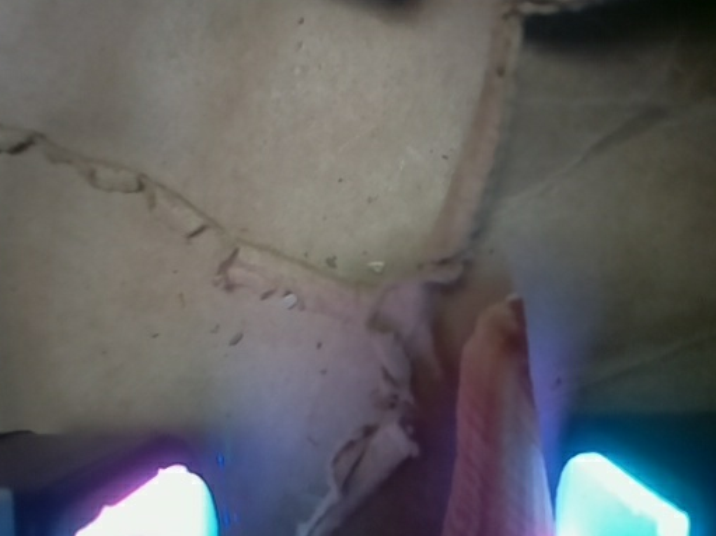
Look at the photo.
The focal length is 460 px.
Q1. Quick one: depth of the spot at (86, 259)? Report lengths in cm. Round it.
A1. 7 cm.

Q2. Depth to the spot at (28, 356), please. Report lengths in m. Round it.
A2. 0.07 m.

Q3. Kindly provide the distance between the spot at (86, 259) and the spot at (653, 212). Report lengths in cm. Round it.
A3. 9 cm.

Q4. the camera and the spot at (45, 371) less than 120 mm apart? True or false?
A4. True.

